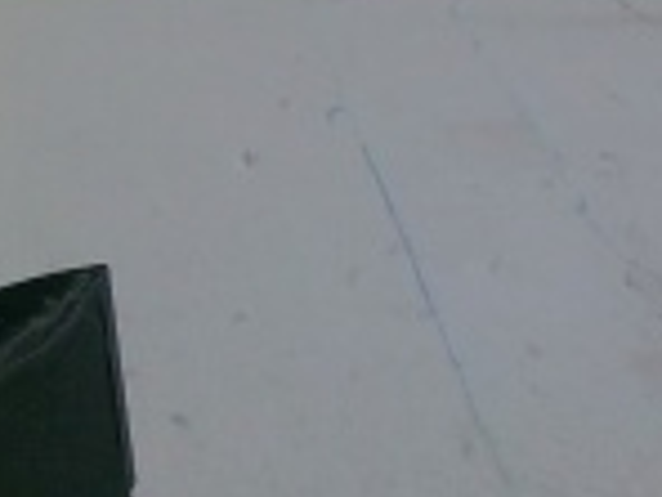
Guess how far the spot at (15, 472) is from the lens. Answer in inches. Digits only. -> 2.9
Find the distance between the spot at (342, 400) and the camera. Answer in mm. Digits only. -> 208
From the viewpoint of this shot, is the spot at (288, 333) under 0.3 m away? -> Yes.
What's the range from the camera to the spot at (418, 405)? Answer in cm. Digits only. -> 20.8
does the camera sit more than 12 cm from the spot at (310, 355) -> Yes.
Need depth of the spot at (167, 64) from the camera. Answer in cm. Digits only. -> 30.3
